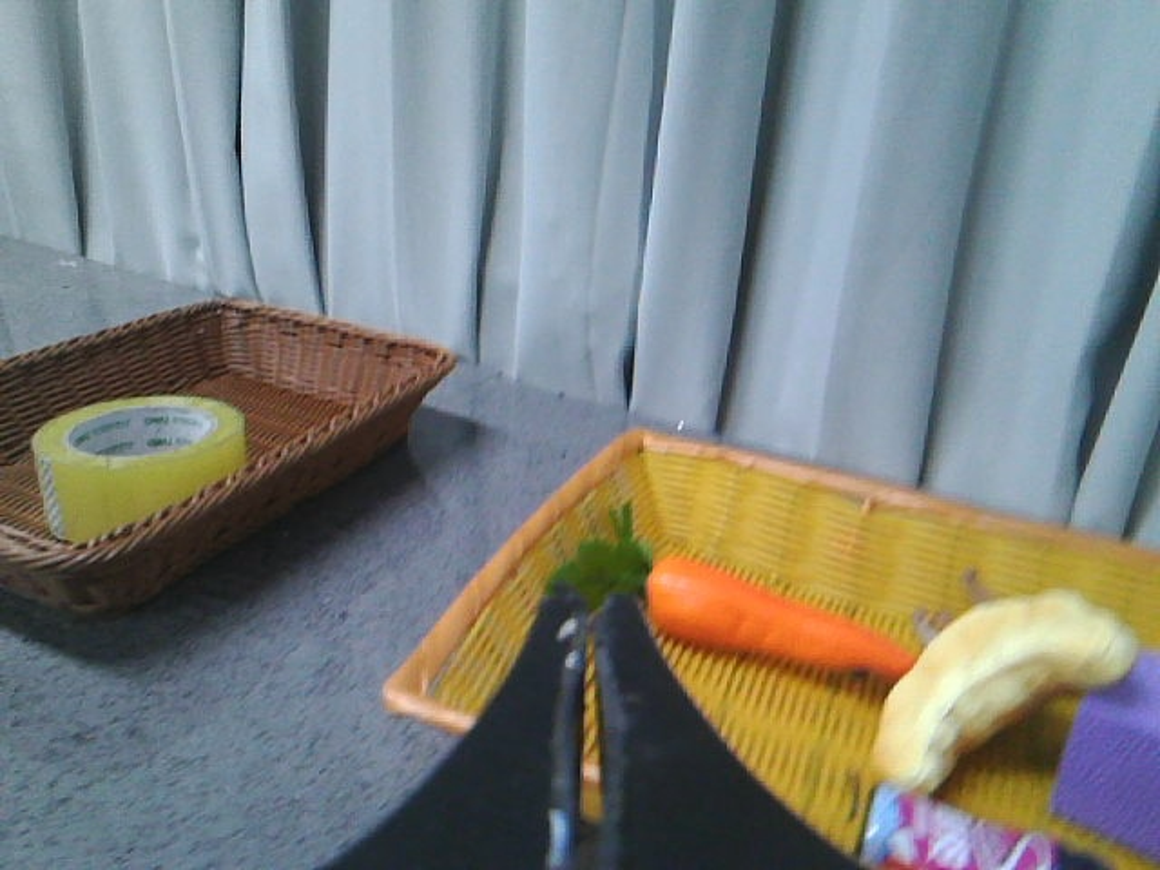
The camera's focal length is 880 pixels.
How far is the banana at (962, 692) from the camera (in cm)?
36.9
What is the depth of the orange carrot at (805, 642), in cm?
42.5
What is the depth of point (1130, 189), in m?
0.563
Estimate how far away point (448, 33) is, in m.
0.734
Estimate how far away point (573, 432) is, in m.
0.719
